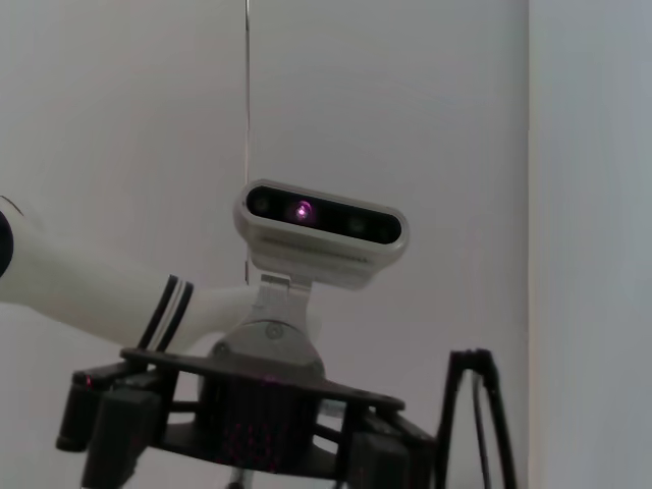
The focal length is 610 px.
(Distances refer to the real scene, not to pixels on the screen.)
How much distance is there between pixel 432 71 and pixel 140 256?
17.27 inches

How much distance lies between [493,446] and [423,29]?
55.1cm

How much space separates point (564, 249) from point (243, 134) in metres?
0.421

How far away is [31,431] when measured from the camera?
70.7 cm

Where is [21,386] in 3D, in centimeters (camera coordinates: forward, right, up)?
(70.6, -35.2, -15.9)

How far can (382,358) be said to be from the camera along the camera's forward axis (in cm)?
79.0

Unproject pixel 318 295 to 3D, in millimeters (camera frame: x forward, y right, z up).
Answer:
(777, -18, -63)

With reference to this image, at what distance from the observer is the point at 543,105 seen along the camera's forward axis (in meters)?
0.812

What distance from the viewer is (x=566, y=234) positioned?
766 mm

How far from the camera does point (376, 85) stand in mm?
795

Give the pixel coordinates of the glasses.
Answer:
(476, 409)

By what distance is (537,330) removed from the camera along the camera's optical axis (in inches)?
32.11

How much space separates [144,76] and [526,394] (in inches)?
24.75

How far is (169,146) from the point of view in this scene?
2.436 feet

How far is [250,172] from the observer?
76.1cm
